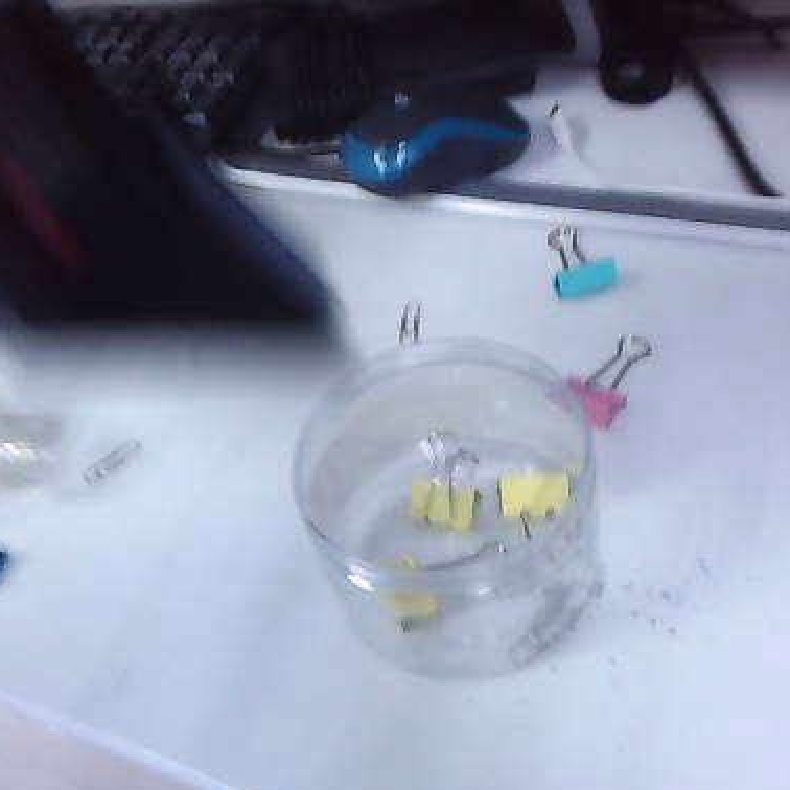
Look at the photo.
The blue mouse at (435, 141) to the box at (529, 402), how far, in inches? It's about 7.0 in.
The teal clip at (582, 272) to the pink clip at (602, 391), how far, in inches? It's about 2.5 in.
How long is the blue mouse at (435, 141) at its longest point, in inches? 3.8 in, roughly.
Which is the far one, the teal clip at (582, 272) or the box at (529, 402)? The teal clip, by depth.
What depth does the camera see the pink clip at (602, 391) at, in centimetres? Maybe 38.5 cm.
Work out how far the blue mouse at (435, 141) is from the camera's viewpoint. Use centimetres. Around 45.4 cm.
